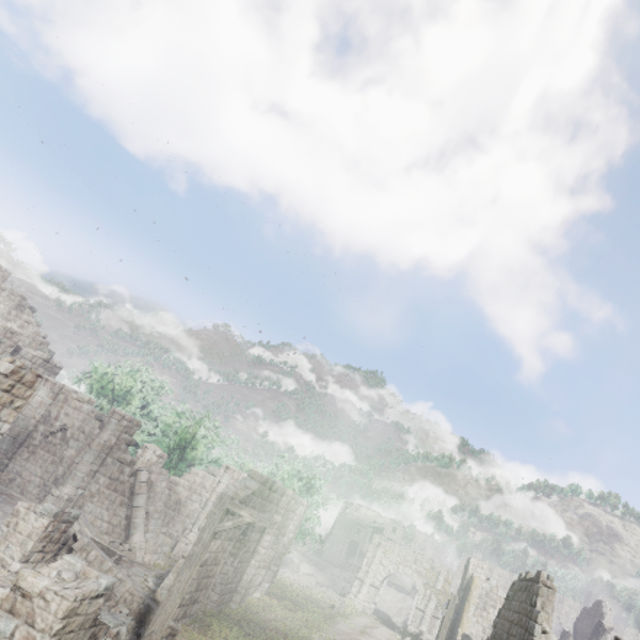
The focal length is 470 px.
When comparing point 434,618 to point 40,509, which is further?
point 434,618

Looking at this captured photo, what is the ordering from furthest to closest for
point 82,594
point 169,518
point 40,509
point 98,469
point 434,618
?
point 434,618, point 169,518, point 98,469, point 40,509, point 82,594

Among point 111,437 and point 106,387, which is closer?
point 111,437

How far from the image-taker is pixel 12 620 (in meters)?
9.36

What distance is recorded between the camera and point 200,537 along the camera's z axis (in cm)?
1094

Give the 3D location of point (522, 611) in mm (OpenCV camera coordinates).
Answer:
(7703, 11090, 15845)

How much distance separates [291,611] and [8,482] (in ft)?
55.3

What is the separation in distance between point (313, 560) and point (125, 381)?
140ft

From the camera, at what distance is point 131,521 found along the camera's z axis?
2360 centimetres

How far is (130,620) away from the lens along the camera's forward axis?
12.9 metres

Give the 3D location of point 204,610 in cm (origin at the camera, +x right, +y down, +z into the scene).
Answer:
(-461, 1193, 1848)

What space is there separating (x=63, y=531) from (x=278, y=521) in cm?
994

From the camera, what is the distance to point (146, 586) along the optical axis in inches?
756

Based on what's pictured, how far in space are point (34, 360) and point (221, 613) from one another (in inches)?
863

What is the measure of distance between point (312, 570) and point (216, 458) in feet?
122

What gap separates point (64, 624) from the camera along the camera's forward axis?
9.44 m

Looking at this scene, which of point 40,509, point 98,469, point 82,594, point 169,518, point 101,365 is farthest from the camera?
point 101,365

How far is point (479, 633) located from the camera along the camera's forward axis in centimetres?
2703

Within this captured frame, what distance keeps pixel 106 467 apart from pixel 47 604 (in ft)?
56.8

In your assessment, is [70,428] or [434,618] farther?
[434,618]

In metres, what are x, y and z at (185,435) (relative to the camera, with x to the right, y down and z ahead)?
(-9.46, 8.62, 34.18)

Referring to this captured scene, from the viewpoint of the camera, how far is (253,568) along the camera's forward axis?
2197 centimetres

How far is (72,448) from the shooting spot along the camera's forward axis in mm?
26291
